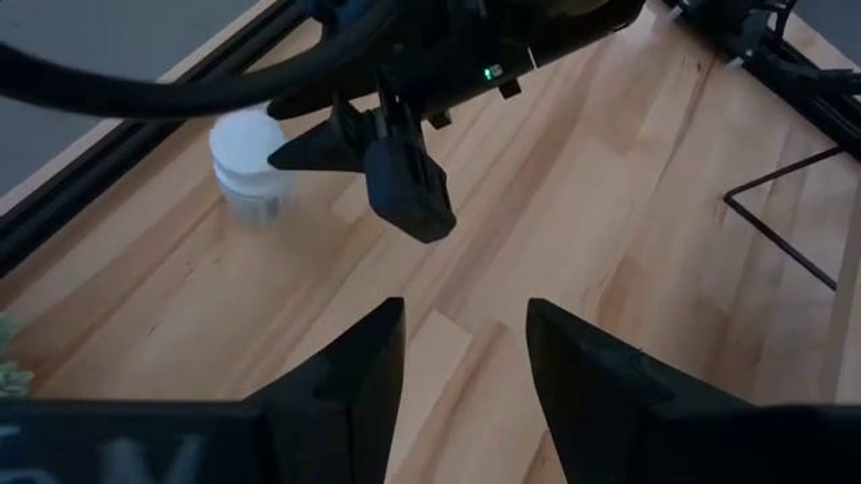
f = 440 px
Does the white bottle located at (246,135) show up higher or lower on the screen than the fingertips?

Higher.

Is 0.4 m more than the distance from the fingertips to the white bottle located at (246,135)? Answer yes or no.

Yes.

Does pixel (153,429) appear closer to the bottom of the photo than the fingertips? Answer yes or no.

Yes.

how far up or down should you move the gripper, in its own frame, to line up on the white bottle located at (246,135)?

Up by 0.028 m.

